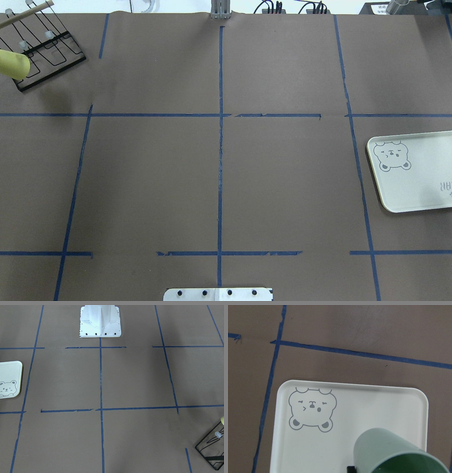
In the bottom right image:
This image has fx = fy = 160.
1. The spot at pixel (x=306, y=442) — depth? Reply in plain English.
The spot at pixel (x=306, y=442) appears at a camera distance of 13.4 in.
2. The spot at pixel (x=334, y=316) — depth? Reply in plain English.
The spot at pixel (x=334, y=316) appears at a camera distance of 14.0 in.
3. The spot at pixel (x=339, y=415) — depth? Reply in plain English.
The spot at pixel (x=339, y=415) appears at a camera distance of 13.4 in.
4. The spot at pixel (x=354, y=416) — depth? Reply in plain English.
The spot at pixel (x=354, y=416) appears at a camera distance of 13.3 in.
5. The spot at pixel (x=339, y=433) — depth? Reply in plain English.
The spot at pixel (x=339, y=433) appears at a camera distance of 13.3 in.
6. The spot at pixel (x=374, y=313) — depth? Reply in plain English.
The spot at pixel (x=374, y=313) appears at a camera distance of 13.8 in.
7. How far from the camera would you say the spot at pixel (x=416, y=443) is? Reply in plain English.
From where the picture was taken, the spot at pixel (x=416, y=443) is about 12.9 in away.
